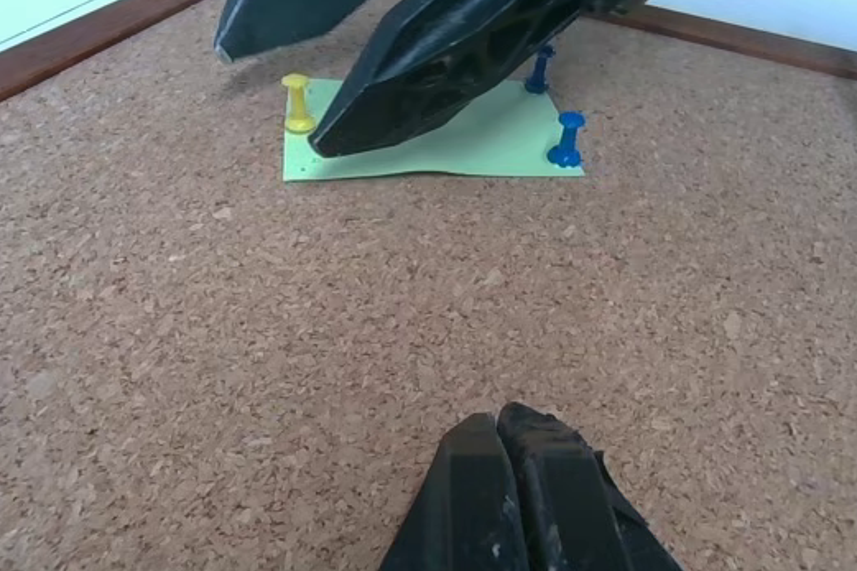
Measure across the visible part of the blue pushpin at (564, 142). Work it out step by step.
Actual size ≈ 1.3 cm
Opposite edges: (563, 168), (567, 112)
Size in the image = √((567 - 563)² + (168 - 112)²) = 56 px
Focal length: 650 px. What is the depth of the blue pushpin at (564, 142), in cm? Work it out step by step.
Distance = focal length × actual size / size in the image = 650 × 1.3 / 56 = 15.1 cm
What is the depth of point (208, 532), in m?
0.093
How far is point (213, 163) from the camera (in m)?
0.153
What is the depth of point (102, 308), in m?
0.120
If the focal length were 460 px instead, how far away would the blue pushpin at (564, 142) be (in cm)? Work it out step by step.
Distance = focal length × actual size / size in the image = 460 × 1.3 / 56 = 10.7 cm
